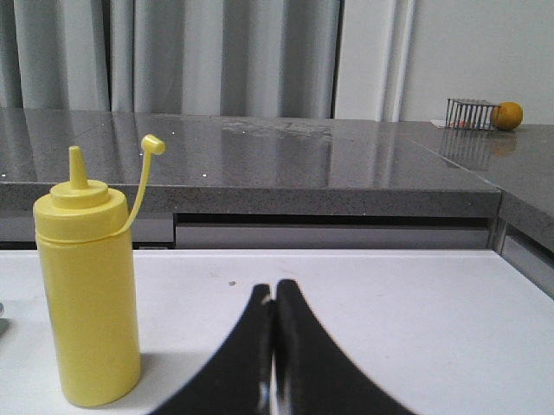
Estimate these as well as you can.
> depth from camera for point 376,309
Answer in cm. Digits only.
47.6
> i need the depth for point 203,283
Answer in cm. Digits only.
51.7
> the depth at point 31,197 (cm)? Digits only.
56.1
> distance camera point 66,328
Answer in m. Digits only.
0.308
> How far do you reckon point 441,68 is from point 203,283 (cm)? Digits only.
93.5
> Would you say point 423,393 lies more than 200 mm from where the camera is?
Yes
